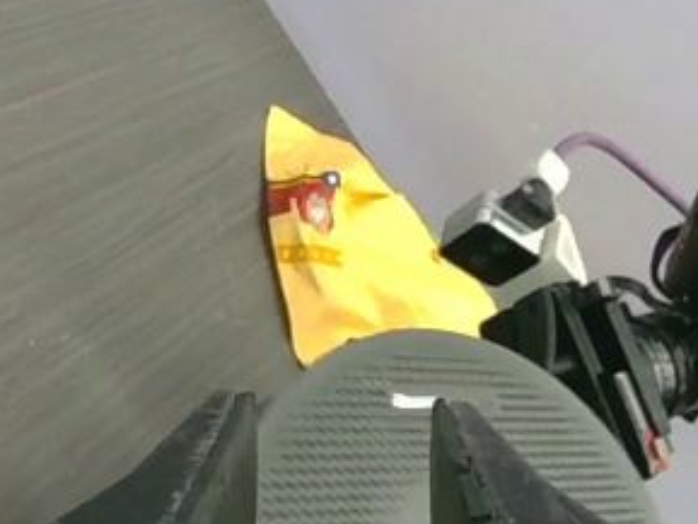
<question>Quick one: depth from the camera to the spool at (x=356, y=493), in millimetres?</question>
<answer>341 millimetres.</answer>
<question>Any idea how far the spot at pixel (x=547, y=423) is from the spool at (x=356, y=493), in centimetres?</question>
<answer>9.0 centimetres.</answer>
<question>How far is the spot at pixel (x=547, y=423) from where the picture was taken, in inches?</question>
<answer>15.4 inches.</answer>
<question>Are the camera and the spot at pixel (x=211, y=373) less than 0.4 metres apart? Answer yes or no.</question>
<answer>No.</answer>
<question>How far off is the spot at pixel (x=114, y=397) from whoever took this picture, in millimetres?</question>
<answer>564 millimetres.</answer>
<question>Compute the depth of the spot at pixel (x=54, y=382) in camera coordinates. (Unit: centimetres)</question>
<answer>53.6 centimetres.</answer>
